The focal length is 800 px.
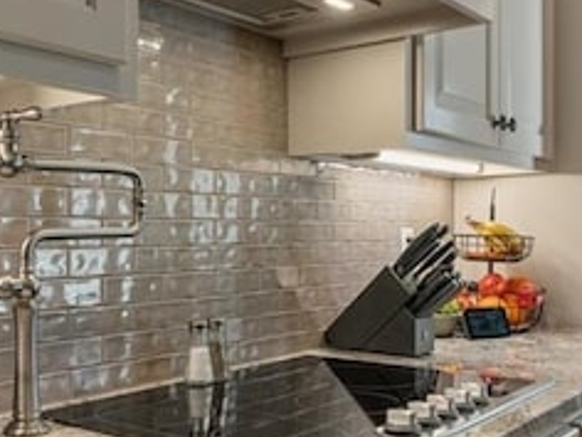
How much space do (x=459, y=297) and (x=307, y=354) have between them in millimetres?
675

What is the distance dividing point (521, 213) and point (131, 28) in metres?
1.88

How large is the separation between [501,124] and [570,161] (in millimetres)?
461

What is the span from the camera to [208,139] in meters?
1.74

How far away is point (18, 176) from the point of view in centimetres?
130

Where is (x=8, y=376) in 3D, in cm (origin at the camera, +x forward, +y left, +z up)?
(128, 47, -26)

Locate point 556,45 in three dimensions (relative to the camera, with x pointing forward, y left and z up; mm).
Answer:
(2613, -818, 535)

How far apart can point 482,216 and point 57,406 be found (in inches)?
70.2

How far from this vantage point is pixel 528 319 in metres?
2.51

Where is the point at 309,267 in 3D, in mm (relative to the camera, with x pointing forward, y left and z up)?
(2073, -43, -130)

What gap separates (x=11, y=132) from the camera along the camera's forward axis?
47.5 inches

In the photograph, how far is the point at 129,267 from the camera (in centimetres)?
153

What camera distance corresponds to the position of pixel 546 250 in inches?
103

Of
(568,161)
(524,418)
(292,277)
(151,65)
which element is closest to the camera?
(524,418)

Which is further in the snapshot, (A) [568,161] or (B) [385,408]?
(A) [568,161]

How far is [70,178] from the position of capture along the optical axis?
142cm

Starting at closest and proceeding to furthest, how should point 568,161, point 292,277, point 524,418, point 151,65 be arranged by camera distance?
point 524,418, point 151,65, point 292,277, point 568,161

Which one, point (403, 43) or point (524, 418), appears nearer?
point (524, 418)

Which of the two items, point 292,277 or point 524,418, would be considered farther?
point 292,277

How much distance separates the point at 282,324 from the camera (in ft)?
6.46

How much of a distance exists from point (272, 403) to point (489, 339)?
1.06m

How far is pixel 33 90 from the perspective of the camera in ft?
3.71

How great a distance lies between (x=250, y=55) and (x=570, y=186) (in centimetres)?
122
